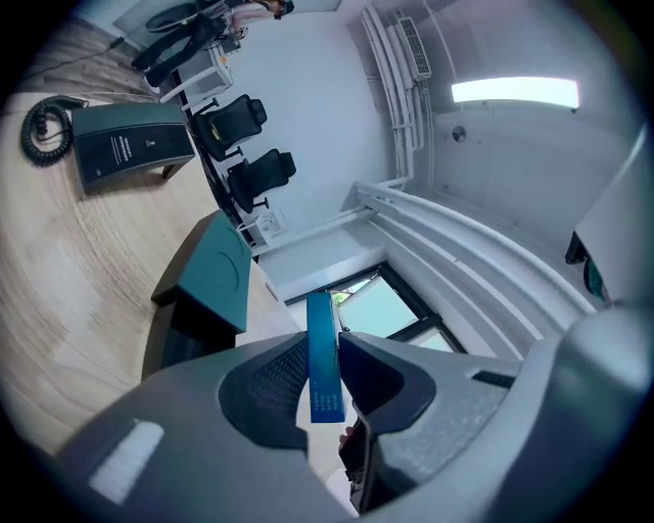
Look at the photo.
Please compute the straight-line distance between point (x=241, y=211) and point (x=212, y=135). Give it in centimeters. approx 117.3 cm
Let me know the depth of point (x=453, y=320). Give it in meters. It's 1.027 m away.
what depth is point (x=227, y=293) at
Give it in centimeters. It's roughly 24.9 cm from the lens.
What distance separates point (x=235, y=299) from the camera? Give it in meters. About 0.266 m.
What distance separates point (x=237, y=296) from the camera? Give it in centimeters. The camera is 27.7 cm from point (x=237, y=296).
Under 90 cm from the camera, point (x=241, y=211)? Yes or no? no
